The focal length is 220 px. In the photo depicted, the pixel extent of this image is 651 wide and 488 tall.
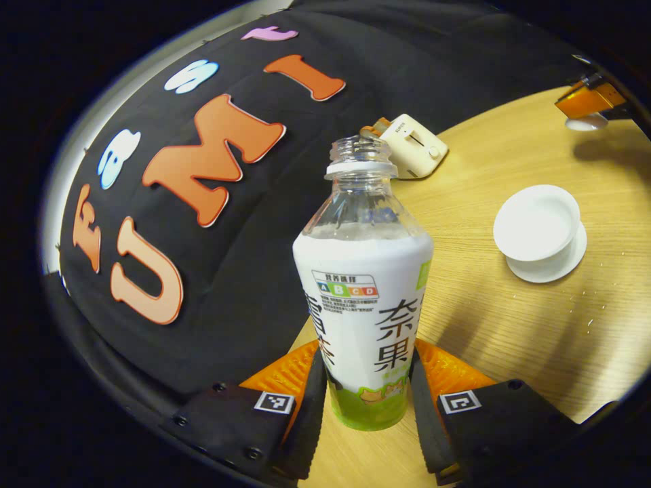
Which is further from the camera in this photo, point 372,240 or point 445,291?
point 445,291

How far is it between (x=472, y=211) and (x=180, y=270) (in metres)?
0.66

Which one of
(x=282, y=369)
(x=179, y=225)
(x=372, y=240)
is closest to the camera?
(x=372, y=240)

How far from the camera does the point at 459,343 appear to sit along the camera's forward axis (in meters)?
0.17

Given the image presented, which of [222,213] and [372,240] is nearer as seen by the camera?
[372,240]

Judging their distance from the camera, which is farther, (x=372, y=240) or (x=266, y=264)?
(x=266, y=264)

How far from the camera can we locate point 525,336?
4.23 inches

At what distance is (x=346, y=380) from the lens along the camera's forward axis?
92 millimetres

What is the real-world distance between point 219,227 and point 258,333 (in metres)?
0.34

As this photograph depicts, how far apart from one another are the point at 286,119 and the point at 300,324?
643 mm

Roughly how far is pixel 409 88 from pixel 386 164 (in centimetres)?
66.2

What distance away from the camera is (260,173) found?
19.98 inches

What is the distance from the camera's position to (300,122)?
0.51 metres

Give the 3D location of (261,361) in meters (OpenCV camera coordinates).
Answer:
(-0.212, 0.397, 0.551)

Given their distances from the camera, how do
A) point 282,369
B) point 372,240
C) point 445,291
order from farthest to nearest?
point 445,291 > point 282,369 > point 372,240

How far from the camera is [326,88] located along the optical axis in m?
0.48

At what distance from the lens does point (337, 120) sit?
20.31 inches

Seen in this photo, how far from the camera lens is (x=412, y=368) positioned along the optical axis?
0.10 metres

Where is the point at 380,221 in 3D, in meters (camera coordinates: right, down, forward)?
(0.019, -0.009, 0.074)

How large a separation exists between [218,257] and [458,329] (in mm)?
525

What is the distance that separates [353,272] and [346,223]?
2.0cm

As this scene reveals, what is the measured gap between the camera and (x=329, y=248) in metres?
0.07

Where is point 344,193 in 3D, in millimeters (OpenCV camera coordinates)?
(7, -22, 82)
